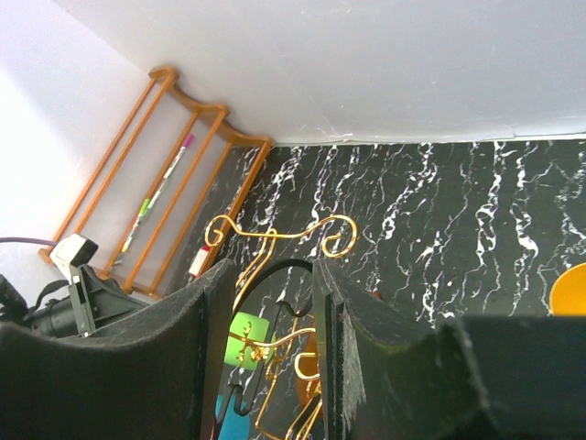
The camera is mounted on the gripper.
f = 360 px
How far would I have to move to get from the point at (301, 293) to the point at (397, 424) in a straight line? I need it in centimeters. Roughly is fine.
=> 65
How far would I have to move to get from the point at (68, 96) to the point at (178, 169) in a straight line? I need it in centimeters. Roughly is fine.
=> 27
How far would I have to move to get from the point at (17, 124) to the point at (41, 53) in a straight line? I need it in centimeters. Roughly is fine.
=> 15
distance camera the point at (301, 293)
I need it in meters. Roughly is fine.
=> 0.70
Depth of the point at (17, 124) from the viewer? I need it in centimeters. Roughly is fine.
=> 71
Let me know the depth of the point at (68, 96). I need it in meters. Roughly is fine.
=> 0.77
